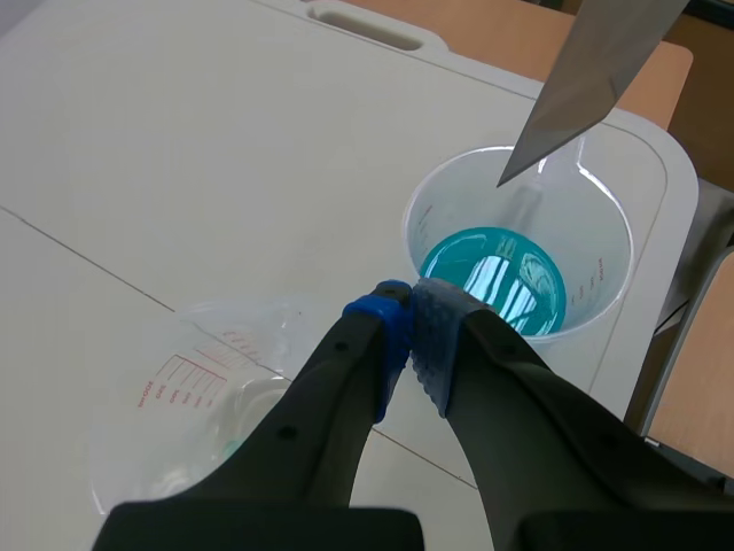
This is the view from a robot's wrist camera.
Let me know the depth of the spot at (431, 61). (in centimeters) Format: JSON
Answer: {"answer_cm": 34.5}
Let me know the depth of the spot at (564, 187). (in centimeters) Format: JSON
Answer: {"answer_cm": 20.6}
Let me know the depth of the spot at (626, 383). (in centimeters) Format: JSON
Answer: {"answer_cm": 24.0}
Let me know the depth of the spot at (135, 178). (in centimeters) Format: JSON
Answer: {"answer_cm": 32.0}
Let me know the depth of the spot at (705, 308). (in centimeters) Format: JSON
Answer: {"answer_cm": 47.3}
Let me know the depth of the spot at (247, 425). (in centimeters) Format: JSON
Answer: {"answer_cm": 24.4}
